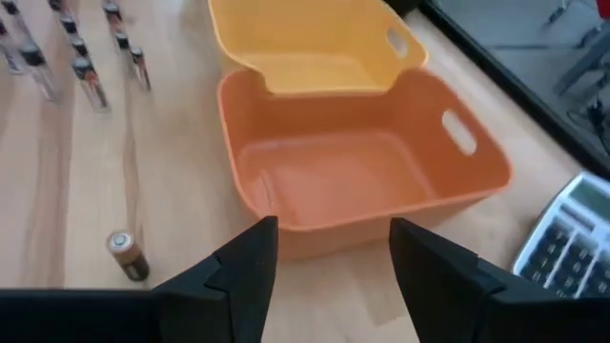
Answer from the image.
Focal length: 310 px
In this image, the orange tray at pixel (x=348, y=161) sits on the gripper's right.
To be in line with the copper-topped dark cylindrical battery at pixel (x=121, y=244), the fingertips should slide 110 millimetres left.
The approach depth from the fingertips to the copper-topped dark cylindrical battery at pixel (x=121, y=244) is about 44 millimetres.
